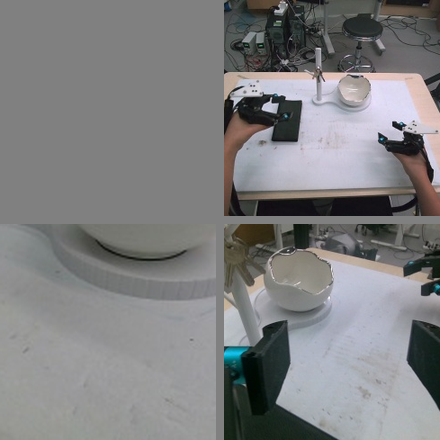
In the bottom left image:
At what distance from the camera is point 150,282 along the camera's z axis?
260 millimetres

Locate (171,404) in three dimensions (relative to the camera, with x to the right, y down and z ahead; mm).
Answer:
(31, 37, 192)

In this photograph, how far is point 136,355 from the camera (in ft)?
0.715

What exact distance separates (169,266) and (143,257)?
0.019m

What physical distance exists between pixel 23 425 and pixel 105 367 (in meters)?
0.057

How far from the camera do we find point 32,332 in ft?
0.746

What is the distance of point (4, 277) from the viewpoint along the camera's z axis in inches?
10.82

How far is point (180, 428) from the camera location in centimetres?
18.0

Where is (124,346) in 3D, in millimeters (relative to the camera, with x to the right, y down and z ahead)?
(9, 9, 224)

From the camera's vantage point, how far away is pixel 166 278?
0.261 m

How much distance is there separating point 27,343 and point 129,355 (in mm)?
60

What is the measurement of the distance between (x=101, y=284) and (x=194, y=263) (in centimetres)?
6.7

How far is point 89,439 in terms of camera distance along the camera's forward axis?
171 mm

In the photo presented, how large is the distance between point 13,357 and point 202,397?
105 mm

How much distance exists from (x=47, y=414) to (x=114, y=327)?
0.078 metres

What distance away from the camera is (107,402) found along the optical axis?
7.44 inches

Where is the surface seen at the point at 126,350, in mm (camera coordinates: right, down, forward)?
(10, 11, 221)

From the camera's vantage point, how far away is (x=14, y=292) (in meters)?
0.261
